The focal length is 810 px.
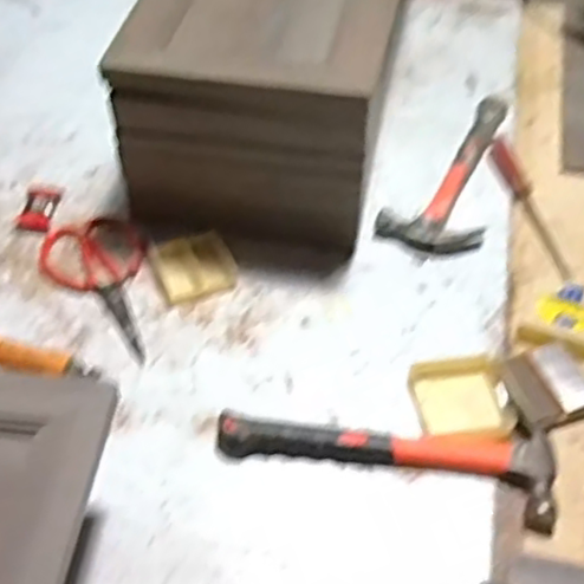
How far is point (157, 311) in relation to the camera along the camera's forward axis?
2.417ft

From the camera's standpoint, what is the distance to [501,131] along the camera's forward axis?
90.0cm

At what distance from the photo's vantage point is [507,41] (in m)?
1.05

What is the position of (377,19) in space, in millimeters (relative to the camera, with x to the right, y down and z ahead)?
(76, -243, 738)

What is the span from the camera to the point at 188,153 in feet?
2.43

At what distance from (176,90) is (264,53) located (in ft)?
0.27

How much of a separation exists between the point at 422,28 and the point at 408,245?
40.7 cm

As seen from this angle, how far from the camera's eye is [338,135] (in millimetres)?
699

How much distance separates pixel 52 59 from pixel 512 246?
1.956ft

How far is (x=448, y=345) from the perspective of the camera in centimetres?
72.3

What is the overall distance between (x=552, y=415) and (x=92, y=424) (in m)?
0.37

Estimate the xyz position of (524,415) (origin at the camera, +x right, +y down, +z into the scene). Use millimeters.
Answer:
(186, 99, 652)

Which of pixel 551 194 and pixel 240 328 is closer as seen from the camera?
pixel 240 328

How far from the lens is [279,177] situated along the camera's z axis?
0.75 m

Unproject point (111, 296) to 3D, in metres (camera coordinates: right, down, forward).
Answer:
(-0.167, 0.004, 0.749)

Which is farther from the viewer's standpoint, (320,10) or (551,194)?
(551,194)

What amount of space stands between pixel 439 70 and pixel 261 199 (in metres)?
0.37

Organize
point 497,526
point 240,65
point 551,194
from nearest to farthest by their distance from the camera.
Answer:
point 497,526 → point 240,65 → point 551,194

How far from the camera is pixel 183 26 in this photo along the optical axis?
29.15 inches

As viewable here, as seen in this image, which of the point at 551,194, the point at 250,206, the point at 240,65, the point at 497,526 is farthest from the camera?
the point at 551,194

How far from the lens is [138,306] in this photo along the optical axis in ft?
2.43

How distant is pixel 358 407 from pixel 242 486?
125 millimetres

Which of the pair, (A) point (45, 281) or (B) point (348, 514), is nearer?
(B) point (348, 514)
